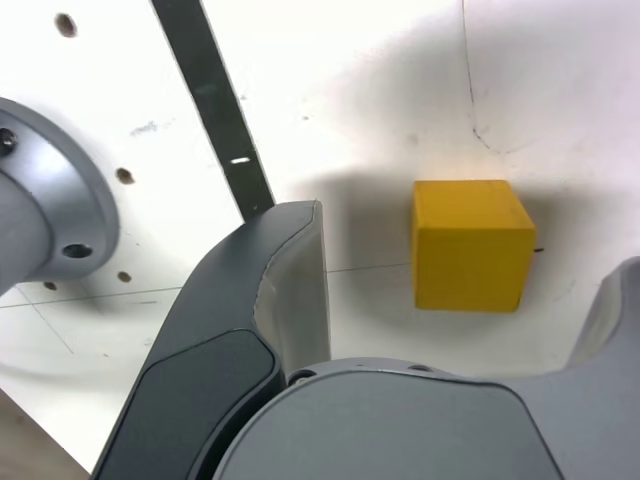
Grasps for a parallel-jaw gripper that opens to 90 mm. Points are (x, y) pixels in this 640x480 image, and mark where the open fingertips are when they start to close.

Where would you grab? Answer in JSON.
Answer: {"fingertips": [[369, 239], [554, 230]]}

